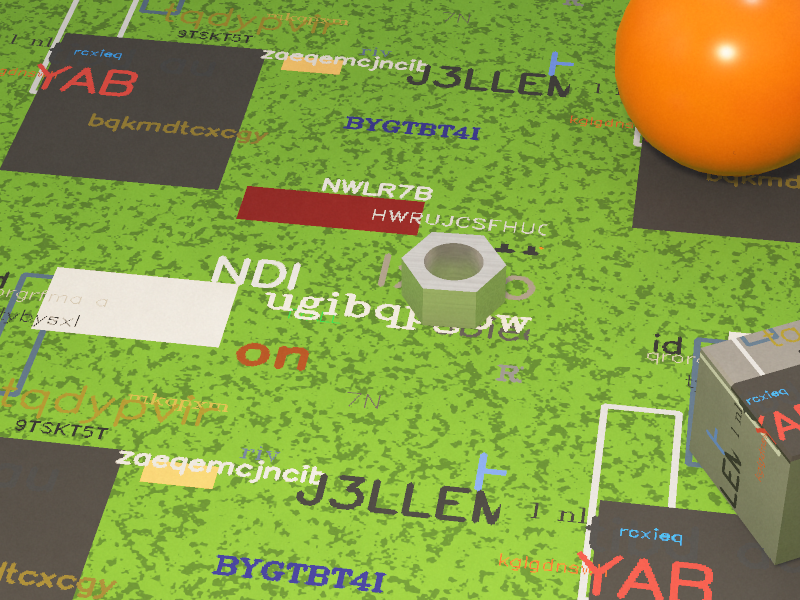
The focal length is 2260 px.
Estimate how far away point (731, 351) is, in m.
0.568
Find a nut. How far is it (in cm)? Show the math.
Pixel: (453, 280)
Edges: (401, 277), (505, 283)
Apparent size = sqrt((505 - 401)**2 + (283 - 277)**2) = 104 px
Actual size ~ 2.9 cm
Distance from the camera = focal length * actual size / apparent size = 2260 * 2.9 / 104 = 63.0 cm
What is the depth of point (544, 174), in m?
0.689
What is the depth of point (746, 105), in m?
0.646
